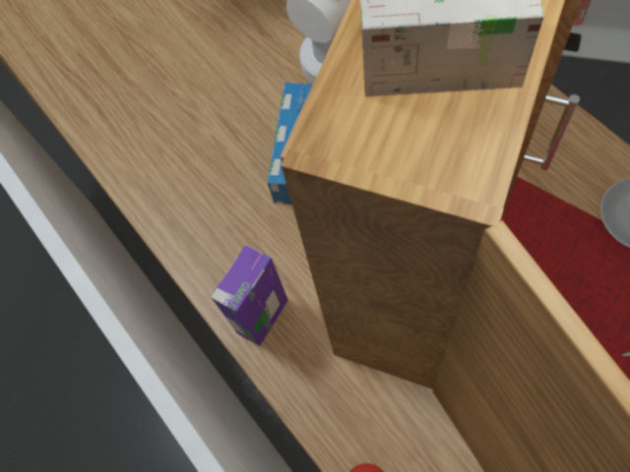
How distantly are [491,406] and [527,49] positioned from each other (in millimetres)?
378

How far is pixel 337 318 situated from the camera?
0.795m

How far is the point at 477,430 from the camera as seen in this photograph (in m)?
0.795

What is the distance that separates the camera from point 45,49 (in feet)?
4.232

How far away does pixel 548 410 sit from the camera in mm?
518

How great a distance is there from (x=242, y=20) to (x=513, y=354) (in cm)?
95.2

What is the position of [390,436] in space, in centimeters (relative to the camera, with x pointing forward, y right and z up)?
(92.8, 10.6, -28.1)

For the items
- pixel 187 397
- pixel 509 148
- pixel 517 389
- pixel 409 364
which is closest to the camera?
pixel 509 148

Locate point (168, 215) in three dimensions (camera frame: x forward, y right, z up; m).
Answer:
(1.109, -0.245, 0.034)

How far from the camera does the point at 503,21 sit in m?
0.428

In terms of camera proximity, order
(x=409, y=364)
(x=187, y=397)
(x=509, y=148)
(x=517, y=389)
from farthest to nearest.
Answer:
1. (x=409, y=364)
2. (x=187, y=397)
3. (x=517, y=389)
4. (x=509, y=148)

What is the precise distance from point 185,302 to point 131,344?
4.201ft

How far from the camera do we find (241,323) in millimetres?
901

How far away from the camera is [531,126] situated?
0.743m

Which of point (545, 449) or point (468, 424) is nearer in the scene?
point (545, 449)

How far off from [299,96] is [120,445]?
3.943 ft

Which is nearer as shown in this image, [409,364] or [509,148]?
[509,148]

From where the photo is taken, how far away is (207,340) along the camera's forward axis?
75.78 inches

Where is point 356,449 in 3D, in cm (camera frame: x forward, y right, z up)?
(92.5, 5.9, -30.0)

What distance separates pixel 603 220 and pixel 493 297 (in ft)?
1.946

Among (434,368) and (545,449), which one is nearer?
(545,449)

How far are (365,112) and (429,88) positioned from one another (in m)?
0.051

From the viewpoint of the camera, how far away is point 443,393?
87.6 centimetres
